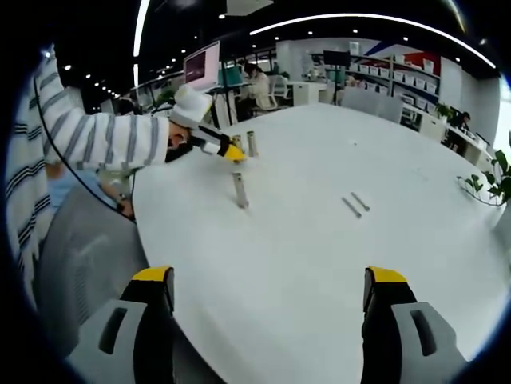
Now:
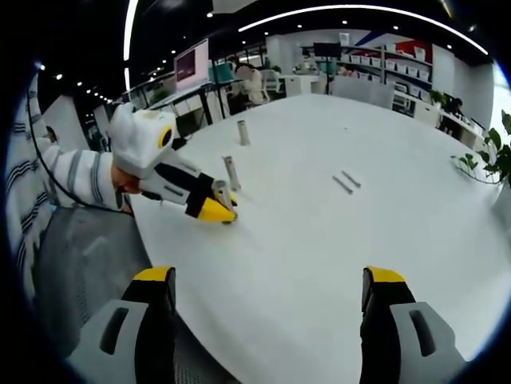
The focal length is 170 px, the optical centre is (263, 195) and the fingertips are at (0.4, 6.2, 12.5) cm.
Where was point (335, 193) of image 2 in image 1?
[344, 216]
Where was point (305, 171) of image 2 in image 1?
[314, 190]
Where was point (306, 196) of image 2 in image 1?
[314, 217]
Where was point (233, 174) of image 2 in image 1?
[241, 190]
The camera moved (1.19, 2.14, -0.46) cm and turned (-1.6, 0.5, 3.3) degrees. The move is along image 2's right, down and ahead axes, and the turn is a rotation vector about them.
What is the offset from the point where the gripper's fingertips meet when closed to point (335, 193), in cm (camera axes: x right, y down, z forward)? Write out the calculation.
Match in image 1: (344, 216)
Lens distortion: too large to triangulate
Depth ≈ 25.9 cm
Right of the camera ≈ 11.7 cm
Down from the camera ≈ -0.2 cm
From the fingertips = (right, down, depth) - fingertips = (11.7, -0.2, 25.9) - (0.4, 6.2, 12.5) = (11.3, -6.4, 13.4) cm
Would the fingertips close on that exact spot? no
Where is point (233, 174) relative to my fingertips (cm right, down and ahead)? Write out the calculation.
Match in image 1: (241, 190)
Lens distortion: small
Without the rotation = (241, 190) rotated by (1.6, -0.5, -3.3) degrees = (239, 187)
Shift in y = 187 - 174 = 13 px
Pixels from centre = 187 - 195 = -8 px
Depth = (focal length · move down - pixels from centre · move ahead) / shift = (170 · 2.14 - (-8) · (-0.46)) / 13 = (363.8 - 3.68) / 13 = 360.12 / 13 = 27.7 cm
Right of the camera = (x - centre x) · depth / focal length = (233 - 263) · 27.7 / 170 = -4.9 cm
Down from the camera = (y - centre y) · depth / focal length = (174 - 195) · 27.7 / 170 = -3.4 cm
From the fingertips = (right, down, depth) - fingertips = (-4.9, -3.4, 27.7) - (0.4, 6.2, 12.5) = (-5.3, -9.6, 15.2) cm
Would the fingertips close on that exact spot? no
